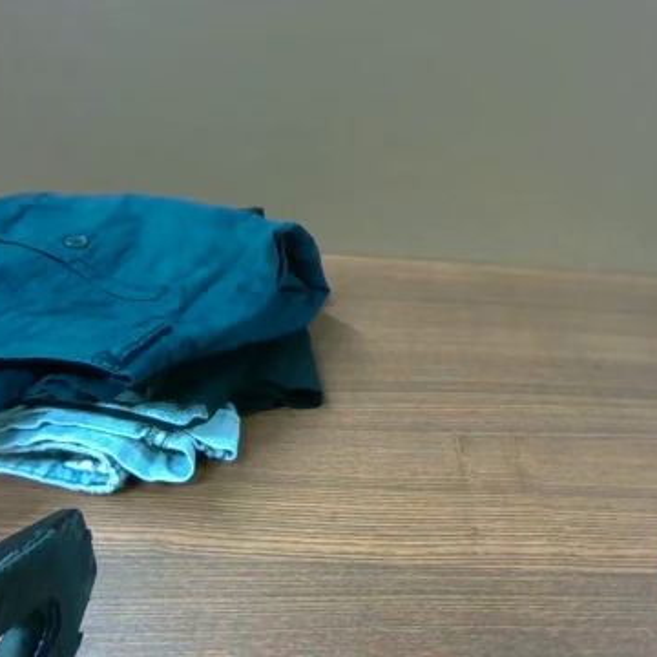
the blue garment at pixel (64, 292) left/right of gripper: Left.
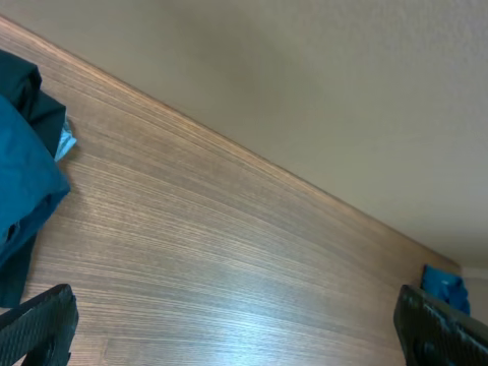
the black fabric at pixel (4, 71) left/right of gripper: Left.
